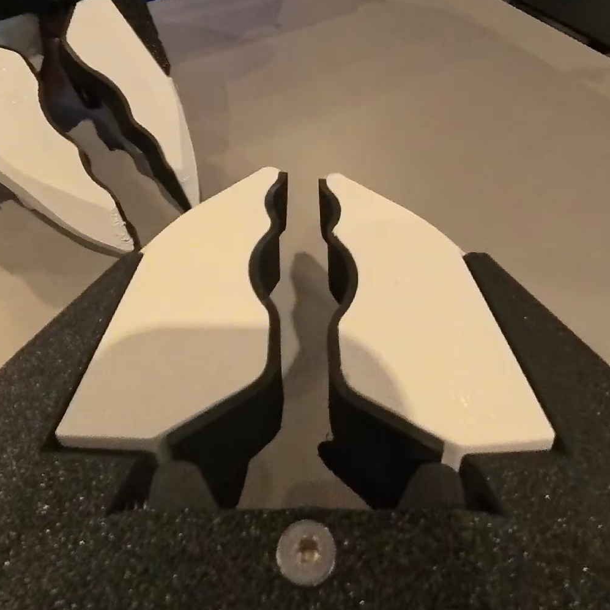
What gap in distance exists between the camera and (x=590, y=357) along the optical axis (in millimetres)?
76

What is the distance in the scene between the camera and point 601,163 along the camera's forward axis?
27.1 cm

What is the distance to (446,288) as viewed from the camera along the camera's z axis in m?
0.087

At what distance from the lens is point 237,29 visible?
31.2 cm

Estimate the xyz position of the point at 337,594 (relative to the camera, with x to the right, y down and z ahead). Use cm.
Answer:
(0.3, 2.5, 5.2)

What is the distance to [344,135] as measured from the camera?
10.31 inches

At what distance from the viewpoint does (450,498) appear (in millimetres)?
61

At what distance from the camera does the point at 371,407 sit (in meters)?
0.071

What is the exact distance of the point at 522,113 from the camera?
0.955ft

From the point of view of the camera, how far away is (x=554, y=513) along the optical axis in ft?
0.198
